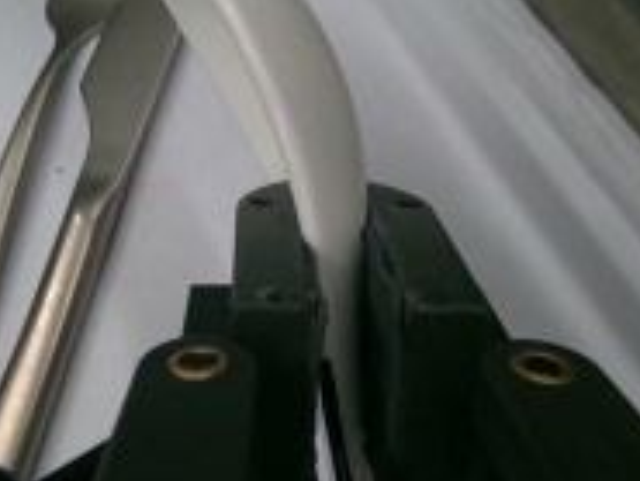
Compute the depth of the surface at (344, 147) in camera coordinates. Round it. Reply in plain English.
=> 9 cm or so.
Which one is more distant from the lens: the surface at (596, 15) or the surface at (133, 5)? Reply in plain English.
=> My answer is the surface at (133, 5).
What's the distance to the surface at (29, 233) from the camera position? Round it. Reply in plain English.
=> I'd say 17 cm.
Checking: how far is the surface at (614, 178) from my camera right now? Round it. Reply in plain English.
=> That's 17 cm.
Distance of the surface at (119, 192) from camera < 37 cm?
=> Yep.
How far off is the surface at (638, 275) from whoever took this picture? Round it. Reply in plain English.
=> The camera is 16 cm from the surface at (638, 275).
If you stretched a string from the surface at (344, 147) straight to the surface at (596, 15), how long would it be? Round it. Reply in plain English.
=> Around 9 cm.
